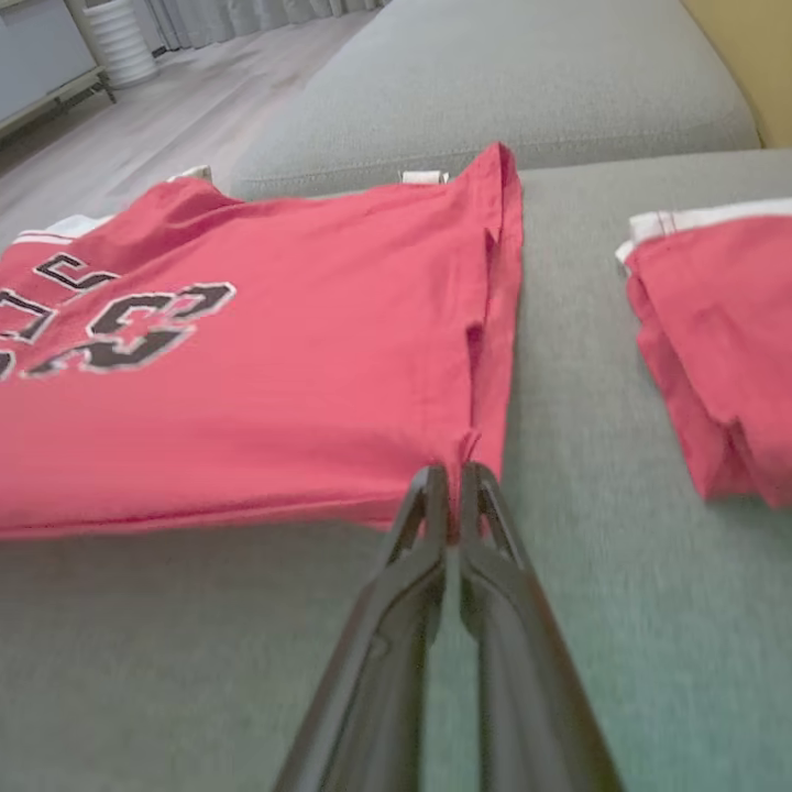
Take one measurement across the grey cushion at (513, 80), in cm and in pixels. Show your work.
Physical size ≈ 48.0 cm
Endpoints: (291, 104), (719, 58)
Size in the image = √((719 − 291)² + (104 − 58)²) = 430 px
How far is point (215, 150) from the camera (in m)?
1.76
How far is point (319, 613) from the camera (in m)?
0.17
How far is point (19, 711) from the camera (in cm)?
16.7
